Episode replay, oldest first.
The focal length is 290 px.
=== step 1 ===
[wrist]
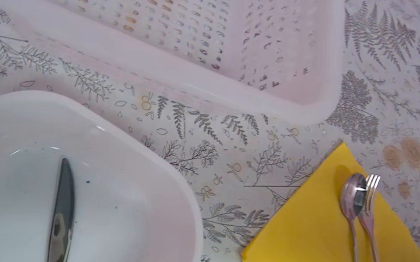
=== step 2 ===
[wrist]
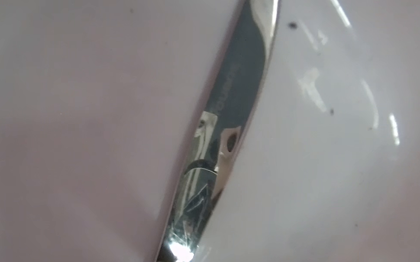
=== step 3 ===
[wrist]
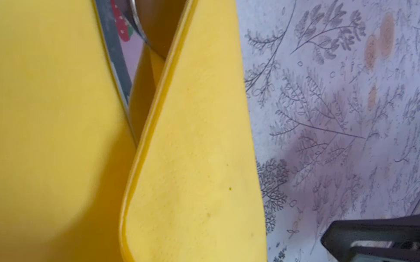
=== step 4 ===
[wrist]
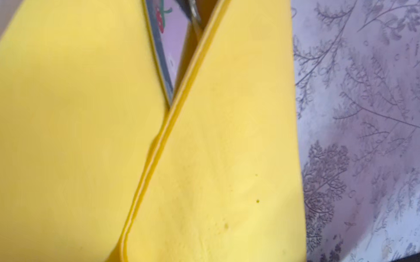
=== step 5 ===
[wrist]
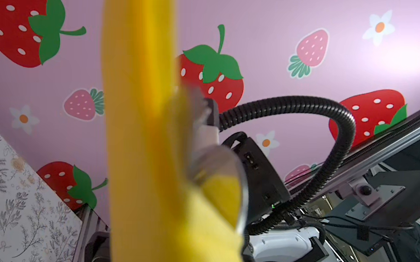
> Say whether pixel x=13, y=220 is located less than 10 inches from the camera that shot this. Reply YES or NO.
NO
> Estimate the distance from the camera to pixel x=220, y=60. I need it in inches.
around 24.4 inches
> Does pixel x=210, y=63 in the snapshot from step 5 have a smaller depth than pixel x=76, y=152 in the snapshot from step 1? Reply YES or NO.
NO
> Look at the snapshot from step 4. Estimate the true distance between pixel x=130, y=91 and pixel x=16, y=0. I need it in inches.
around 1.3 inches
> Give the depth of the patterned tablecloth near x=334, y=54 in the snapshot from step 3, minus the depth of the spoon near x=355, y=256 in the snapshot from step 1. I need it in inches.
-4.2 inches
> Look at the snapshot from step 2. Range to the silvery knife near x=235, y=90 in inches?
around 3.4 inches
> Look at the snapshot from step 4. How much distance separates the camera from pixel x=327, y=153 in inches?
around 6.8 inches
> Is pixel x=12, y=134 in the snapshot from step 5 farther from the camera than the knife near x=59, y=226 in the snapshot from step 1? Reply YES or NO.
YES
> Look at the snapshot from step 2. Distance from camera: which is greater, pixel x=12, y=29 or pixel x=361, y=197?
pixel x=361, y=197
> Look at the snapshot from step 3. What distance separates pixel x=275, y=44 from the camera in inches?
around 6.7 inches
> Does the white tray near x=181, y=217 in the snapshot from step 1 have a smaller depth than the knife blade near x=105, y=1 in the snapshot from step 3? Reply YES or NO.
NO
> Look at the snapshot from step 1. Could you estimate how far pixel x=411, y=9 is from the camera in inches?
around 20.8 inches
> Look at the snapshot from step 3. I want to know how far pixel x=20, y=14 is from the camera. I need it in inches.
around 2.8 inches
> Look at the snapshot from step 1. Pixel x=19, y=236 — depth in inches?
around 7.4 inches
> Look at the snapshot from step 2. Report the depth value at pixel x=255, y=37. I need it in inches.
around 3.4 inches
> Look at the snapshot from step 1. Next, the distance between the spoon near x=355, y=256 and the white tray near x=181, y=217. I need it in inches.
around 8.8 inches
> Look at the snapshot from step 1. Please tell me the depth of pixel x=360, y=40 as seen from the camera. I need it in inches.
around 17.7 inches
